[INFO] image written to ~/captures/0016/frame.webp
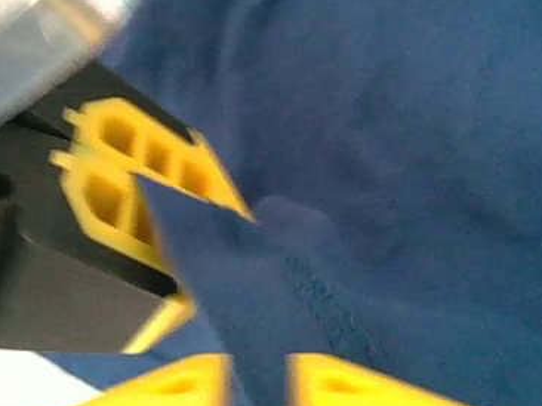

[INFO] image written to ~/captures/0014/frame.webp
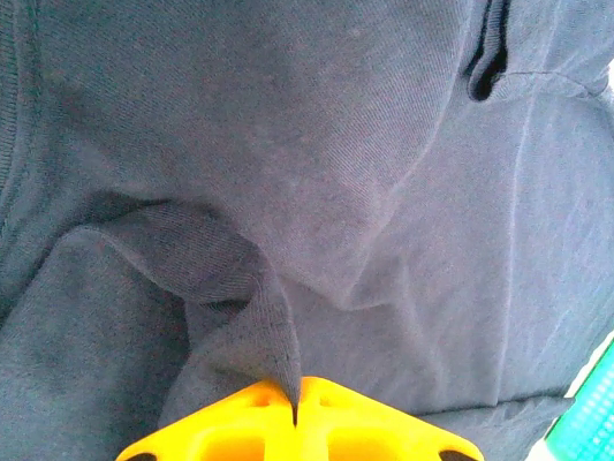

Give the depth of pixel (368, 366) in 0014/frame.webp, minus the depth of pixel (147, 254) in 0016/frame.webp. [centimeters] 11.3 cm
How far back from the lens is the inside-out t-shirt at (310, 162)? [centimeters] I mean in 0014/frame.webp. 12.6 cm
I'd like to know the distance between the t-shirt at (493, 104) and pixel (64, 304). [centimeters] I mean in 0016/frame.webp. 15.9 cm
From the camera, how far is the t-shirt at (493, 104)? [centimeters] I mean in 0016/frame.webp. 20.8 cm
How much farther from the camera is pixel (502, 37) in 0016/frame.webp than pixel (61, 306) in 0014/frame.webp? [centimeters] 9.2 cm
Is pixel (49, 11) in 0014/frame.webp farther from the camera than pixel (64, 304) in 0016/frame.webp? no
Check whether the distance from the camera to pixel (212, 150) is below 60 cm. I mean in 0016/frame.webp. yes
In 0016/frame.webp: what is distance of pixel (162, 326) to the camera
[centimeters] 14.0 cm
